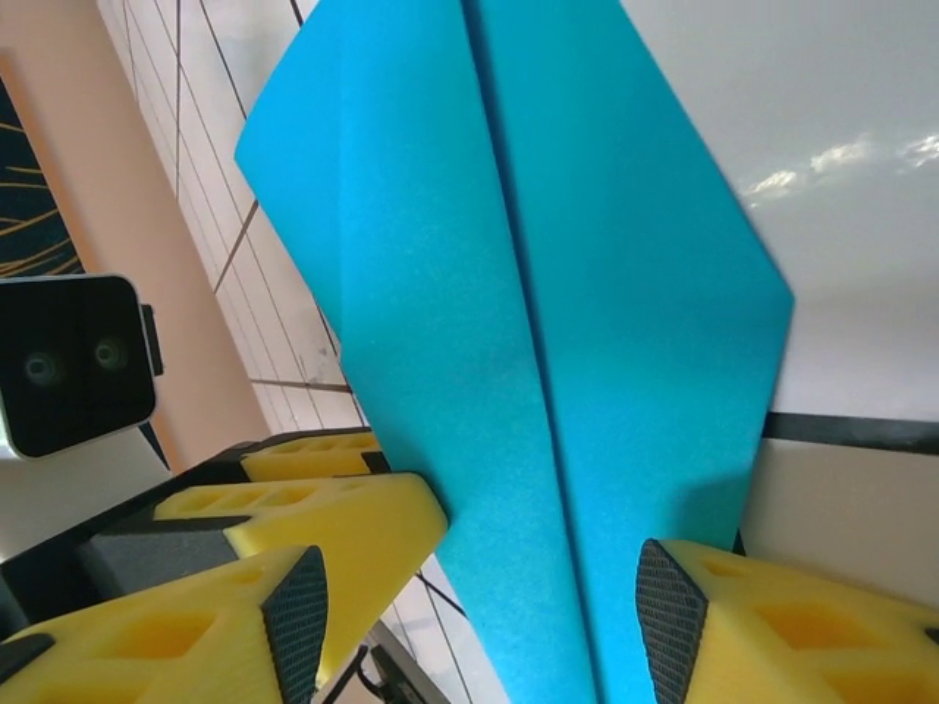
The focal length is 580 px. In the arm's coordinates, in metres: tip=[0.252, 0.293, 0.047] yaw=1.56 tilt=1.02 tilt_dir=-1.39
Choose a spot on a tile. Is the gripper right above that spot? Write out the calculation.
Tile: at (301, 319)
Spot straight below the gripper: (612, 497)
Error right in the image ≈ -0.216 m
Error up in the image ≈ -0.074 m (measured in the arm's xy plane; from this camera angle, the point appears above the landing spot)
Image right, in the arm's axes = (cos(yaw), sin(yaw)) = (cos(1.56), sin(1.56)) = (0.011, 1.000)
Image up, in the arm's axes = (-sin(yaw), cos(yaw)) = (-1.000, 0.011)
Move = error right · image right + error up · image up = -0.216 · (0.011, 1.000) + (-0.074) · (-1.000, 0.011) = (0.072, -0.217) m
New position = tip + move = (0.252, 0.293) + (0.072, -0.217) = (0.324, 0.076) m
Length of the move = √(0.072² + (-0.217)²) = 0.229 m
Lined up (within 0.02 m)? 0.229 ≥ 0.02, so no
